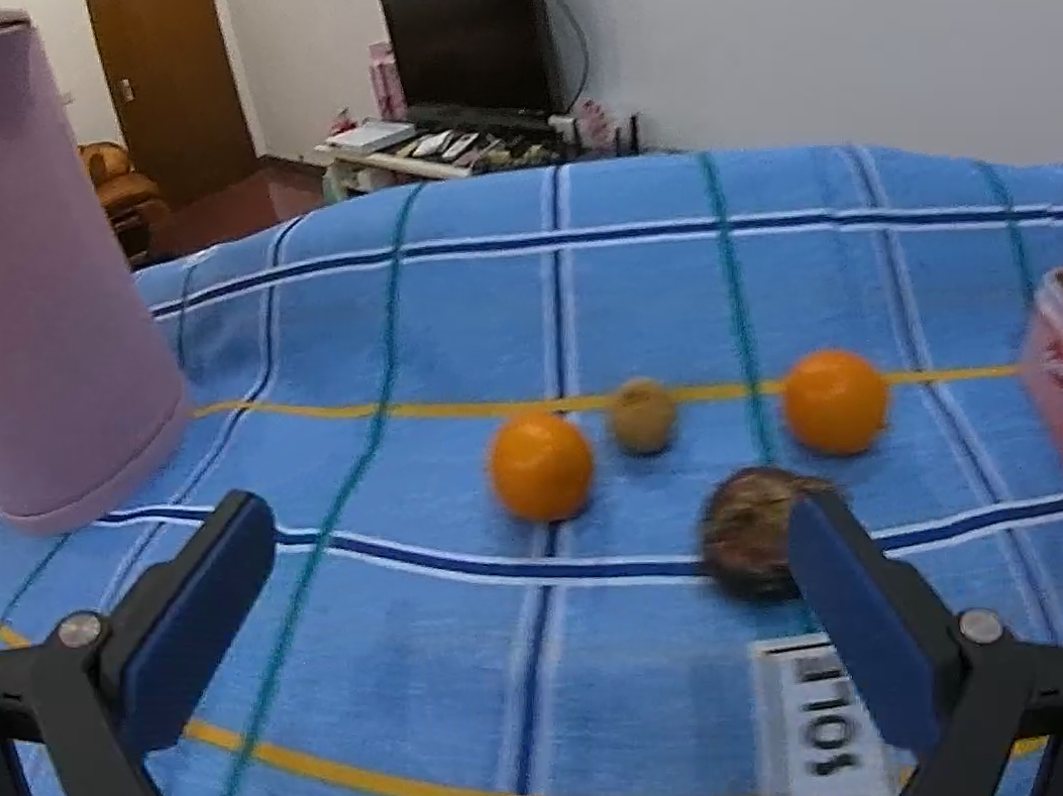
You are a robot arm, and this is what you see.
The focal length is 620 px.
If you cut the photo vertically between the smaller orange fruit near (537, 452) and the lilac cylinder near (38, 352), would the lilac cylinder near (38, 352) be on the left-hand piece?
Yes

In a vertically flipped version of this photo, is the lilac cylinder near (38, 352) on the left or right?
Left

